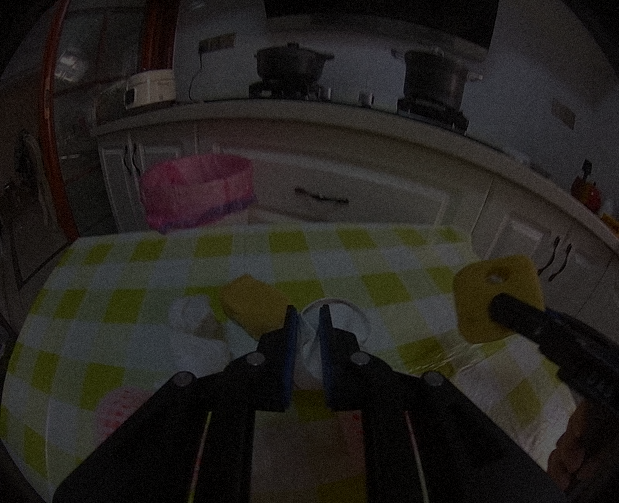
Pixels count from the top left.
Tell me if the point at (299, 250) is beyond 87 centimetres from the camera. Nope
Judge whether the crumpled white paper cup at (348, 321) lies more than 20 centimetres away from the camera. Nope
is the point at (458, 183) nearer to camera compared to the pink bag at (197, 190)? Nope
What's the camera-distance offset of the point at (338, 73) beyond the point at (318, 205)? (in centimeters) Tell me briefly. 24.2 centimetres, approximately.
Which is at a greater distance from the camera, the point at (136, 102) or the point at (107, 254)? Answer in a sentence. The point at (136, 102) is the farther one.
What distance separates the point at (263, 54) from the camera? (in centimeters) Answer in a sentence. It's 54.0 centimetres away.
